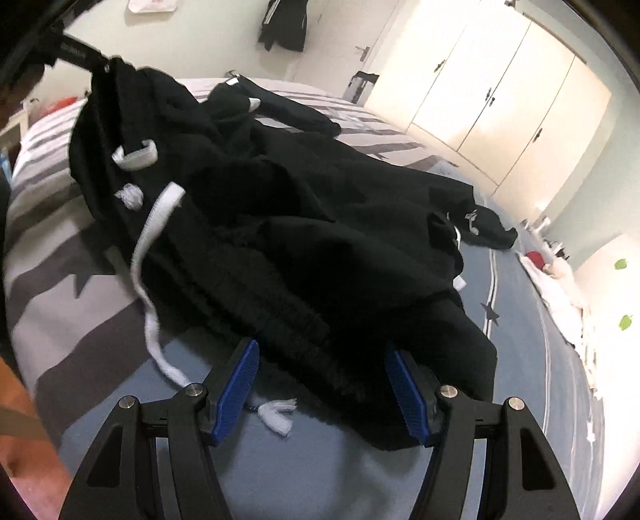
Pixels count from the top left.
1. Compute the norm of the vector from the spot at x=249, y=448 to the spot at x=159, y=241. Measure in cm. No need to be exact. Number only.
11
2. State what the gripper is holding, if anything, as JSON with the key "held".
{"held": null}
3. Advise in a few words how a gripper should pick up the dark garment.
Pinch a fold and lift slowly.
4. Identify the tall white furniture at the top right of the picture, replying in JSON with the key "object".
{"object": "wardrobe"}
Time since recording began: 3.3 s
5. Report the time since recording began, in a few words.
3.3 s
